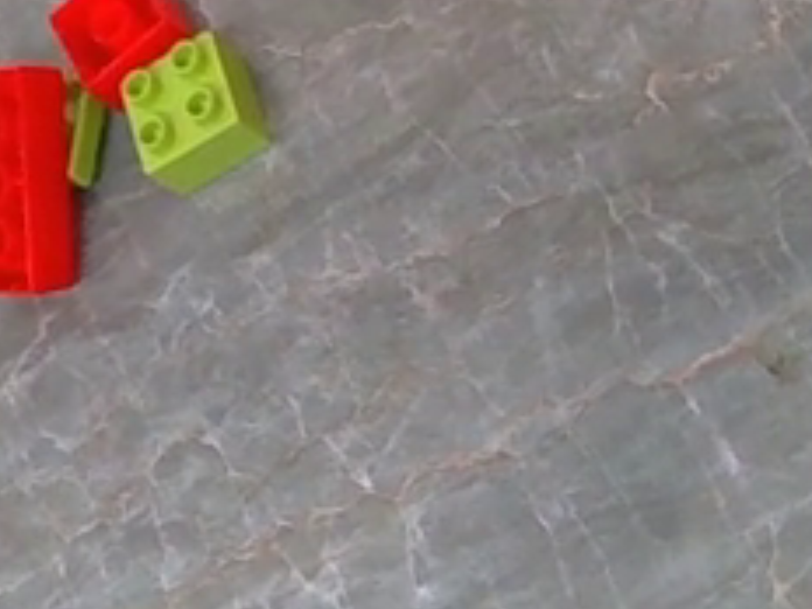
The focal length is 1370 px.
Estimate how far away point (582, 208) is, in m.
0.334
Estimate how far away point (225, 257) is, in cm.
38.0
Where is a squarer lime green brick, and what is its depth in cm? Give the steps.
Location: (190, 103)
Endpoints: (162, 61), (225, 174)
Span in the image = sqrt((225 - 162)^2 + (174 - 61)^2) = 129 px
Actual span ≈ 3.6 cm
Distance from the camera = focal length * actual span / span in the image = 1370 * 3.6 / 129 = 38.2 cm
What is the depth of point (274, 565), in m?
0.350
